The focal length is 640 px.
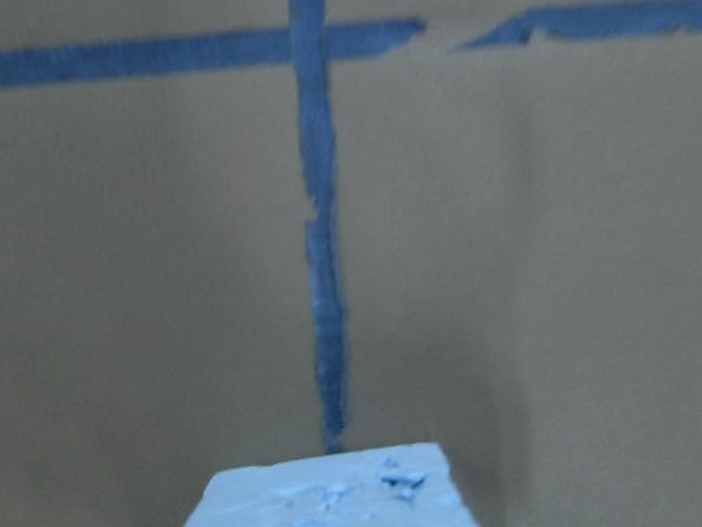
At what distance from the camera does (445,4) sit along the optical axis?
0.572ft

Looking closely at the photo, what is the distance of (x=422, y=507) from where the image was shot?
12.5 cm

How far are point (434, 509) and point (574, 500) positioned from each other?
0.232 feet

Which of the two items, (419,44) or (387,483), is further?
(419,44)

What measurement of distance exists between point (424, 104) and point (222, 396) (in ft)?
0.318

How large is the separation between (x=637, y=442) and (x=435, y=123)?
102 mm

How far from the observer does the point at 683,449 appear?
176 millimetres

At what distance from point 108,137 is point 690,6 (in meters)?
0.164

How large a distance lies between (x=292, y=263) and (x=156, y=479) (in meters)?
0.069

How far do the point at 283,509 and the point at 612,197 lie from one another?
118mm

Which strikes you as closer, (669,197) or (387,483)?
(387,483)

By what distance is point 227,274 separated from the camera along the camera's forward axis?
17.4cm

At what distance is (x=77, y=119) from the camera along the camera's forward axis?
0.567 feet

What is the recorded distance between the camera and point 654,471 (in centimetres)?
17.6

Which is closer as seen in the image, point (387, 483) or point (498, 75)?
point (387, 483)

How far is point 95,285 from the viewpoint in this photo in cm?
17.3

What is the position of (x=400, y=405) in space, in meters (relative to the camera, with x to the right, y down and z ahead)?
(0.013, 0.039, 0.174)

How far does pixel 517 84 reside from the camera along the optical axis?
17.5 cm

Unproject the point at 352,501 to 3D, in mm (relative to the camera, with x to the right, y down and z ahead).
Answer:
(0, 49, 132)

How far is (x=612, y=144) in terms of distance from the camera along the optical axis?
0.576ft

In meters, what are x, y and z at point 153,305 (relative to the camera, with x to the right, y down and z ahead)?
(-0.054, 0.012, 0.173)
